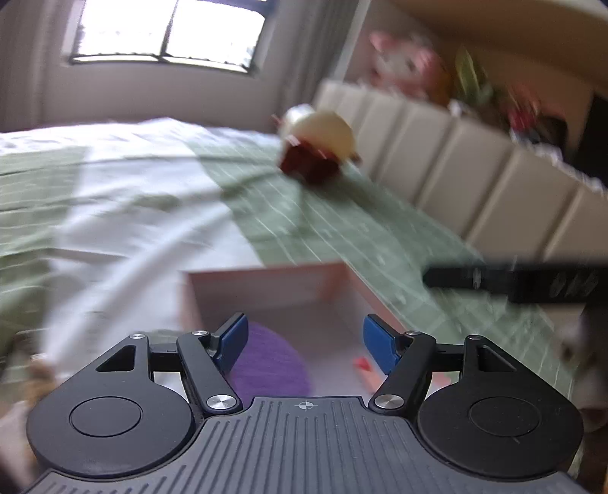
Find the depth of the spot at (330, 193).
0.695 meters or so.
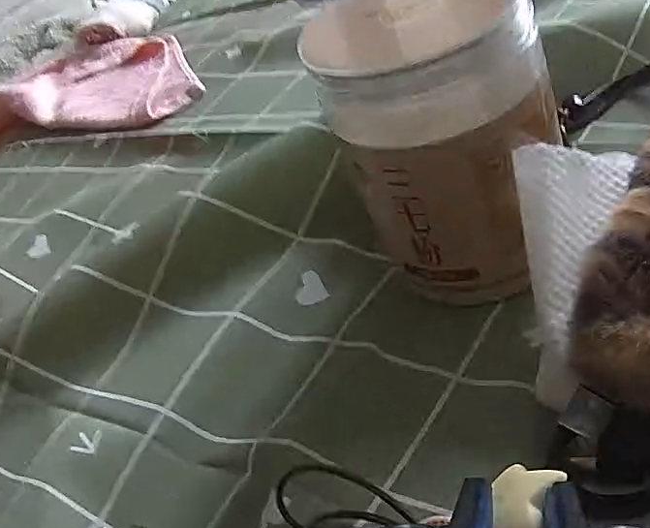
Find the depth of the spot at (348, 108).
0.209 meters or so.
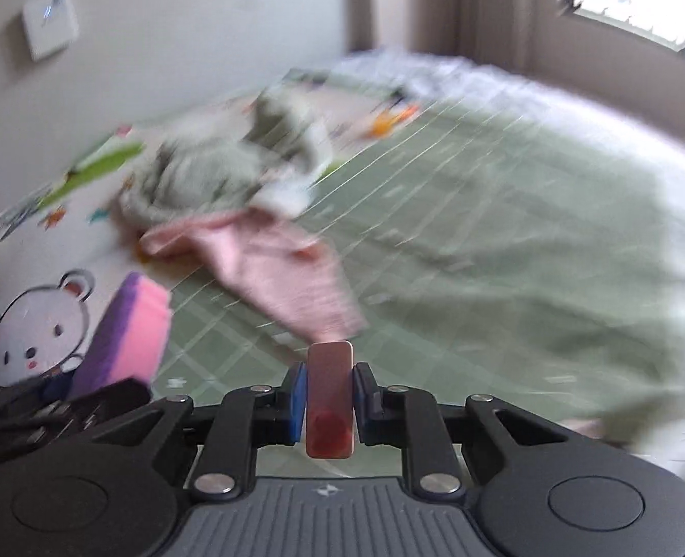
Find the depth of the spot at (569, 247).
0.425 meters or so.
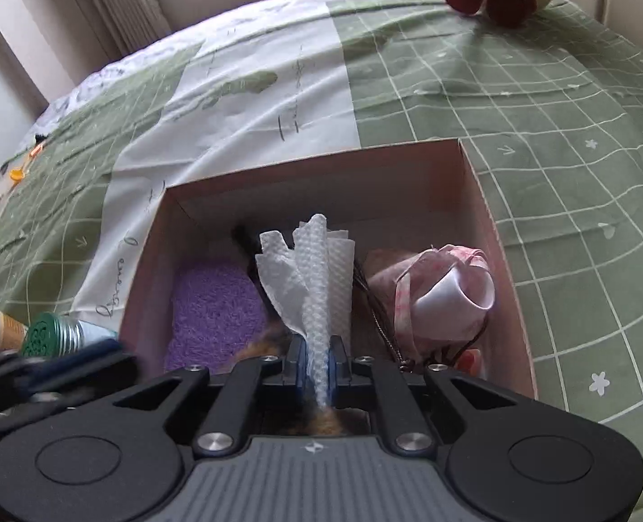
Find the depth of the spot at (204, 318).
0.185 meters or so.
